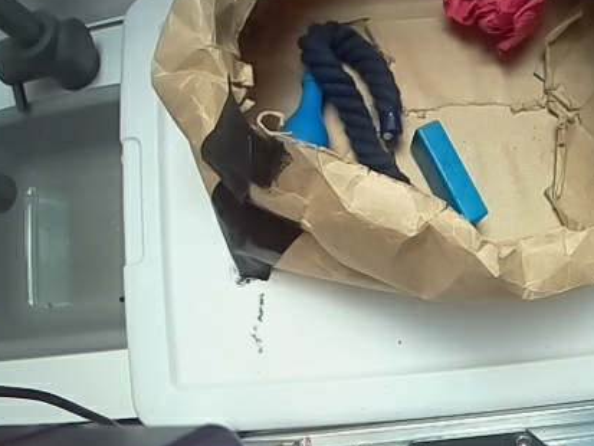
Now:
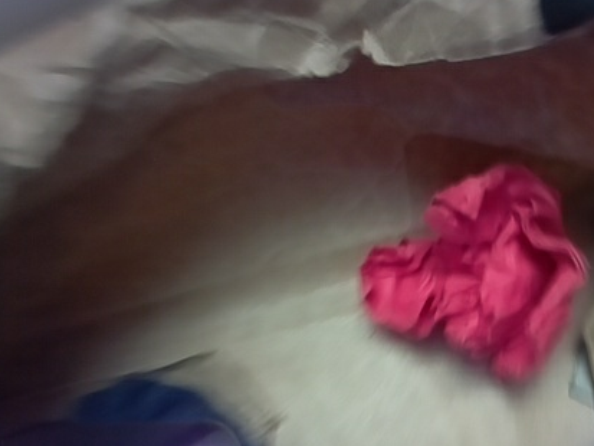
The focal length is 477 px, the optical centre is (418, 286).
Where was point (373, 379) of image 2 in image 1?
[440, 49]
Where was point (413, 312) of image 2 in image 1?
[465, 12]
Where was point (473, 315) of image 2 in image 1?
[492, 13]
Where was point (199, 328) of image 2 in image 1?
[358, 11]
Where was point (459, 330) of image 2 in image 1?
[484, 20]
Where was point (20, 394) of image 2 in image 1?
[266, 30]
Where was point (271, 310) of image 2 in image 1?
[394, 8]
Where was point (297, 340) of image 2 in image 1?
[405, 25]
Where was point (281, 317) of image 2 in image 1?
[399, 13]
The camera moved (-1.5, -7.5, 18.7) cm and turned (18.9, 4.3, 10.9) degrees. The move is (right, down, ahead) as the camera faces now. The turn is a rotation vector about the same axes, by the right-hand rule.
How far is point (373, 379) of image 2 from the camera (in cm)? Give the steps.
In image 1: (440, 49)
Lens distortion: small
Without the rotation = (440, 49) rotated by (-18.9, -4.3, -10.9) degrees = (377, 225)
Parallax in y = 225 − 379 = -154 px
Pixels from centre = 225 − 286 = -61 px
Depth = (focal length × move down − pixels from centre × move ahead) ÷ parallax = (477 × (-7.5) − (-61) × 18.7) ÷ (-154) = (-3577.5 − (-1140.7)) ÷ (-154) = -2436.8 ÷ (-154) = 15.8 cm
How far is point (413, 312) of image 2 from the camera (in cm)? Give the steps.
In image 1: (465, 12)
Lens distortion: too large to triangulate
Estimated depth ≈ 13.8 cm
